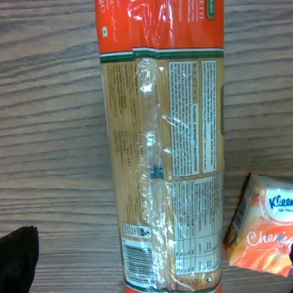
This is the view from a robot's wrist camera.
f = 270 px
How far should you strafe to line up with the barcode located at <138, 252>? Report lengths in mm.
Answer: 22 mm left or so.
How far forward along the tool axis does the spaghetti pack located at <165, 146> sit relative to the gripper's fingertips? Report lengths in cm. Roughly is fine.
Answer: Looks like 8 cm.
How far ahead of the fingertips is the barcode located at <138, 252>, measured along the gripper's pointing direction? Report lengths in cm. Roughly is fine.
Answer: I'd say 8 cm.
